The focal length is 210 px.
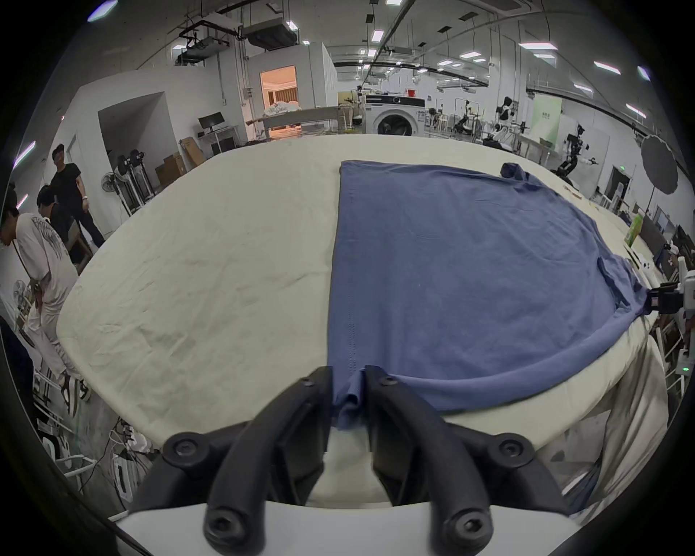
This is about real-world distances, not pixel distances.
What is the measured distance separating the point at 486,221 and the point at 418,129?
202.4 cm

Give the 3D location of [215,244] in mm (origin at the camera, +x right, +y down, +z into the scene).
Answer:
(-177, -45, 235)

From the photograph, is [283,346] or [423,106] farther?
[423,106]

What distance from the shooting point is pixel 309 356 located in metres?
0.14

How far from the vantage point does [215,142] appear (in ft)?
13.23

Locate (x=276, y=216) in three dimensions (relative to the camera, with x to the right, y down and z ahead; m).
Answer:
(-0.103, -0.090, 0.276)

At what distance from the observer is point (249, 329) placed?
15.3cm

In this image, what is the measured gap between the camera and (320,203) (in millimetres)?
295

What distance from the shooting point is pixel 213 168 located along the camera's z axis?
1.983ft

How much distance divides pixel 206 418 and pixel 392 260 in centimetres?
21.8

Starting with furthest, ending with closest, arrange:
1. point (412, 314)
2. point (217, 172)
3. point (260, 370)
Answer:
point (217, 172) → point (412, 314) → point (260, 370)

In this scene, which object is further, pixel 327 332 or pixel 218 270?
pixel 218 270

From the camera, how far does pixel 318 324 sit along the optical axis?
0.16 meters

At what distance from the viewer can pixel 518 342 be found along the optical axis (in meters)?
0.13

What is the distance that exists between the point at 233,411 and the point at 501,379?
18.3cm

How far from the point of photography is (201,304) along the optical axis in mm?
169

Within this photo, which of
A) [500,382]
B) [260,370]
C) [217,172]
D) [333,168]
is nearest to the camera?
[500,382]

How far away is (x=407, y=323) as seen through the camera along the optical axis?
0.508ft

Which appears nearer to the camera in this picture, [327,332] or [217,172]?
[327,332]

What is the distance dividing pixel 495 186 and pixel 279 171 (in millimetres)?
508

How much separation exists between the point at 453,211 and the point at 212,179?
640mm

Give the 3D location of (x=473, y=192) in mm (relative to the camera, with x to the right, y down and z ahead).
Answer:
(247, -170, 332)

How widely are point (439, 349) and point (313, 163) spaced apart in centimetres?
49.7
